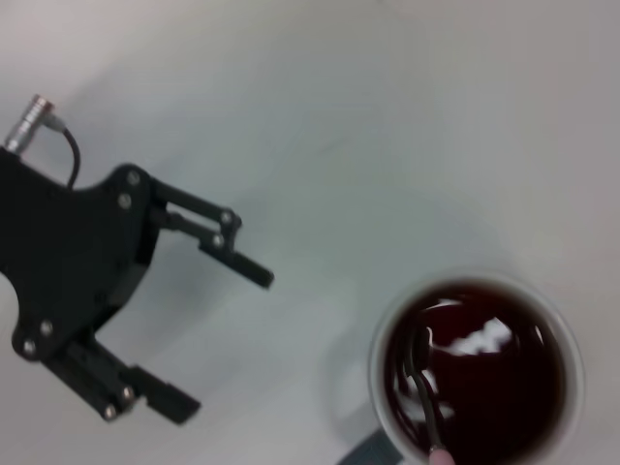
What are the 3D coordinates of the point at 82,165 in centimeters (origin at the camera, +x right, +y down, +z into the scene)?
(-15.1, -4.4, 38.2)

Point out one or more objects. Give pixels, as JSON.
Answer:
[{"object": "metal bowl", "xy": [418, 361]}]

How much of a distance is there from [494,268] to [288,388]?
0.427ft

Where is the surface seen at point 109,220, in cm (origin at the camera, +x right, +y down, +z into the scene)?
(-8.6, -0.6, 24.4)

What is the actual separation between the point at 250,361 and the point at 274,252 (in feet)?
0.210

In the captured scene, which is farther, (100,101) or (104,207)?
(100,101)

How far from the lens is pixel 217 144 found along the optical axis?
14.42 inches

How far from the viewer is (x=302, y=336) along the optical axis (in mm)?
329

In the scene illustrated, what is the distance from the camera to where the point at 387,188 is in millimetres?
338

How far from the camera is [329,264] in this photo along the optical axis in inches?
13.19

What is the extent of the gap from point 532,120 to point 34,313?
10.59 inches

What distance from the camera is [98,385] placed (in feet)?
0.785

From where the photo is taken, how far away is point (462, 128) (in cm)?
33.7

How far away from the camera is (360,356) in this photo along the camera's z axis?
12.62 inches

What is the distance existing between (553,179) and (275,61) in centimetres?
18.1

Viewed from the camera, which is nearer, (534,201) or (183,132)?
(534,201)

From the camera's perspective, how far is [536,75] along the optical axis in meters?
0.335

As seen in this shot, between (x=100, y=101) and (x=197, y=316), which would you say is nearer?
(x=197, y=316)
